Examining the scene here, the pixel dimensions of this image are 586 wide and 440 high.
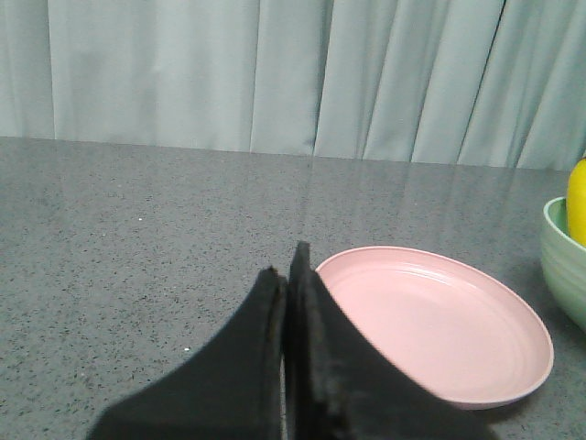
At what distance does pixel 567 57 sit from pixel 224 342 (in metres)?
0.92

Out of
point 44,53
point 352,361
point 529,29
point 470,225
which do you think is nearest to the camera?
point 352,361

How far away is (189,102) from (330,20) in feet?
0.87

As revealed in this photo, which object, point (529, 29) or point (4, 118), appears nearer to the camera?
point (4, 118)

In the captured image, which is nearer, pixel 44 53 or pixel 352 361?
pixel 352 361

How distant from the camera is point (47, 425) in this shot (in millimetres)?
270

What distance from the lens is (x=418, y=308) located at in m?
0.41

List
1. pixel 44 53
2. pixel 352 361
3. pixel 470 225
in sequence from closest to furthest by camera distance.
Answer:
1. pixel 352 361
2. pixel 470 225
3. pixel 44 53

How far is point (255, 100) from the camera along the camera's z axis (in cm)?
75.6

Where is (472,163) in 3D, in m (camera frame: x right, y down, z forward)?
(0.348, -0.070, 0.877)

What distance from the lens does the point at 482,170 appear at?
0.85 meters

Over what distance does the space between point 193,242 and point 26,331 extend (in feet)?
0.59

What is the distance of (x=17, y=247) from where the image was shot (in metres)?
0.44

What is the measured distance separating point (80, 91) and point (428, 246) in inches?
22.57

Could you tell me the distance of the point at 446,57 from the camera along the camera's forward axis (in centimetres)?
78.0

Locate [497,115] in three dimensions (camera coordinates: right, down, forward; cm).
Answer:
(38.0, -15.8, 84.3)

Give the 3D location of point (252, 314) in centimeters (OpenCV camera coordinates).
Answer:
(-0.9, 2.4, 9.3)

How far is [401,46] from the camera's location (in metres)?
0.76

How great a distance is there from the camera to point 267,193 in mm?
632

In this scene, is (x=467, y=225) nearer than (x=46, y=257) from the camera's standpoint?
No

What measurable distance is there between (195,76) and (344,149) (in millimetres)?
290

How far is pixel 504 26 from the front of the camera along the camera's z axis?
0.76 metres

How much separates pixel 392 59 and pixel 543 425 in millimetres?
598
